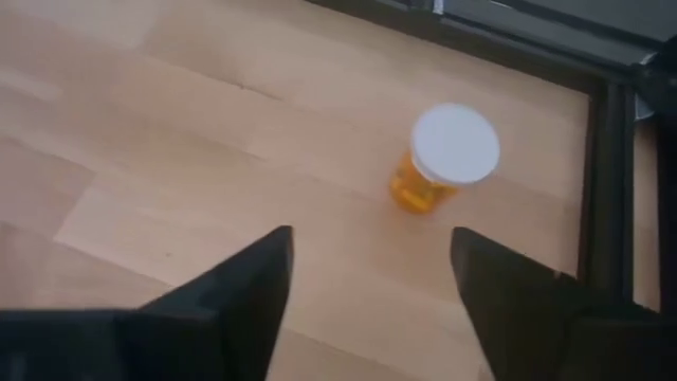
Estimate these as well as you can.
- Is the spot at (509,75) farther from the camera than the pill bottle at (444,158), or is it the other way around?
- I think the spot at (509,75).
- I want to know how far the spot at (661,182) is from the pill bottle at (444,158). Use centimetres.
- Just about 19.5 cm.
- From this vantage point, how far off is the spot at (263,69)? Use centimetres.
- Its depth is about 25.9 cm.
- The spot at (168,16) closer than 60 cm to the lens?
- yes
